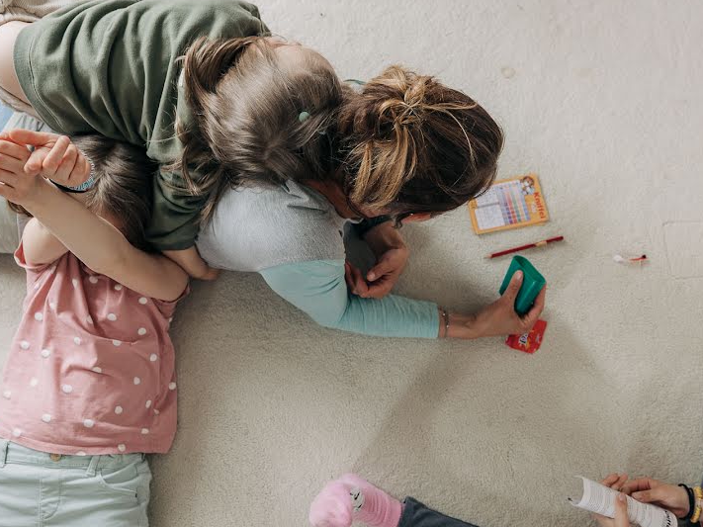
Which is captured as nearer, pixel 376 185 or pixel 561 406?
pixel 376 185

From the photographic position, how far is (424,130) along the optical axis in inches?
34.9

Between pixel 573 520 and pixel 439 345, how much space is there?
0.50 metres

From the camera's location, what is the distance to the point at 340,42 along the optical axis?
5.34ft

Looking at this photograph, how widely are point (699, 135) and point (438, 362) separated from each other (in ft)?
2.95

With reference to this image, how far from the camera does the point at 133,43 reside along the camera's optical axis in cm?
98

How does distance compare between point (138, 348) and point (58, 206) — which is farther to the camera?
point (138, 348)

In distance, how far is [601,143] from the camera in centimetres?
161

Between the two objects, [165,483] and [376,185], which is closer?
[376,185]

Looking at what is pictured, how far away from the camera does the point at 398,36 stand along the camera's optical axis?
164 cm

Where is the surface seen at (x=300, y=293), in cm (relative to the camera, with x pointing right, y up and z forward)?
(-10, -5, 115)

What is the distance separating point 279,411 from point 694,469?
989mm

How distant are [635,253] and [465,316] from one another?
18.3 inches

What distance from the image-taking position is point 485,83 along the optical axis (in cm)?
163

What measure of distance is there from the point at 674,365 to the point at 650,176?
0.47 metres

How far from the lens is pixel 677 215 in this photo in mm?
1587

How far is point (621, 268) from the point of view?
1551 millimetres

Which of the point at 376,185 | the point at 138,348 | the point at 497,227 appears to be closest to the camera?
the point at 376,185

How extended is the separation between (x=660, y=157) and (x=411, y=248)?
68 centimetres

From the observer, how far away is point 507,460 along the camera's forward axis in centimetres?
146

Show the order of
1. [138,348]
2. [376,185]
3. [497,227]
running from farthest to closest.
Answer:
[497,227]
[138,348]
[376,185]

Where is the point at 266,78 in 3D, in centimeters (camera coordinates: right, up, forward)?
(-12, 26, 87)

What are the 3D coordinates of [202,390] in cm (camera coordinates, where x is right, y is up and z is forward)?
(-35, -30, 145)
